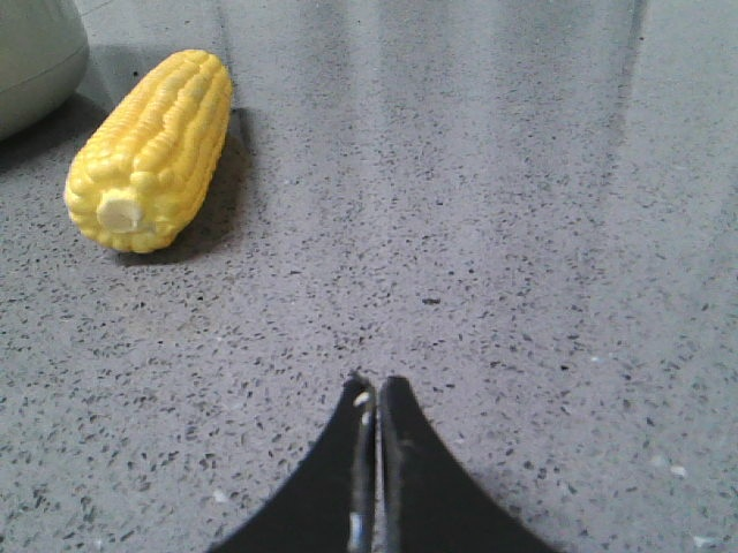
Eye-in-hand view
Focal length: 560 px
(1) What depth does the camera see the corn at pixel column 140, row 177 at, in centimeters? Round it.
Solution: 20 cm
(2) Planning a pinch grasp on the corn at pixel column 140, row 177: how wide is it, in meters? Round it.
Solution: 0.05 m
